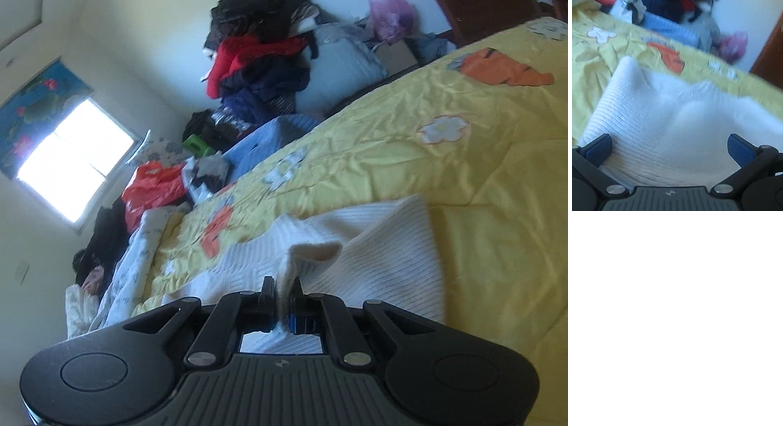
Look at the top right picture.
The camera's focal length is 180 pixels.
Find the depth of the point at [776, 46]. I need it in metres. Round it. 1.92 metres
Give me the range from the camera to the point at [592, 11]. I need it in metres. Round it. 0.45 metres
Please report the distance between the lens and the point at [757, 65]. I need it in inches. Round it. 82 inches
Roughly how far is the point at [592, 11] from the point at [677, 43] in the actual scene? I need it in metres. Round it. 0.28 metres
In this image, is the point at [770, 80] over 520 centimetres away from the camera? nope
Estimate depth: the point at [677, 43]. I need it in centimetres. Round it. 53 centimetres
